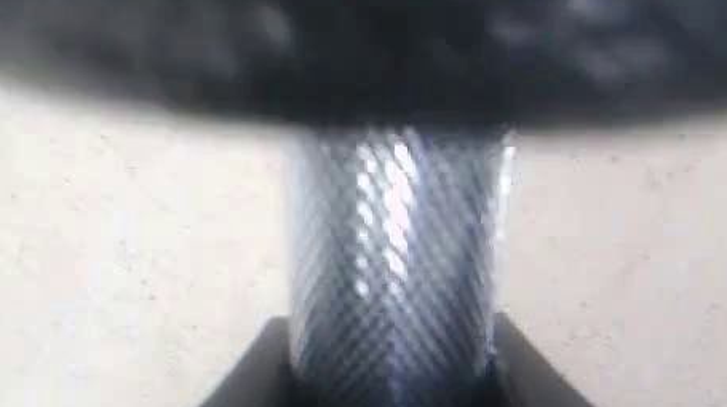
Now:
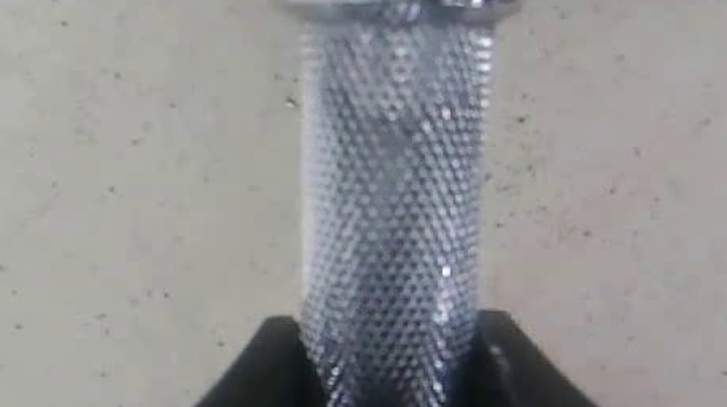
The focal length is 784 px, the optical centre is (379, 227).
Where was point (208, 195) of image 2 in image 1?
hidden
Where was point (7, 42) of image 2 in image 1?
[111, 323]
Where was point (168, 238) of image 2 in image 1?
out of view
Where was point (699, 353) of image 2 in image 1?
out of view
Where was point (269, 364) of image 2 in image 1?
on the gripper
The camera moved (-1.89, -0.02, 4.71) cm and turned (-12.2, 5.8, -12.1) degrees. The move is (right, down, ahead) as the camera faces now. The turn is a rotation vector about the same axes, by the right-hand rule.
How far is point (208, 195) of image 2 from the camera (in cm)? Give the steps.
Same point in image 1: hidden, so can't triangulate
Depth ≈ 15.2 cm
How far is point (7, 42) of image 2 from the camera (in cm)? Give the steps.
Same point in image 1: (111, 323)
Lens distortion: small
Without the rotation = (111, 323) rotated by (12.2, -5.8, 12.1) degrees = (21, 87)
Shift in y = 87 - 42 = 45 px
Pixels from centre = 87 - 227 = -140 px
Depth = (focal length · move down - pixels from centre · move ahead) / shift = (784 · (-0.02) - (-140) · 4.71) / 45 = (-15.68 - (-659.4)) / 45 = 643.72 / 45 = 14.3 cm
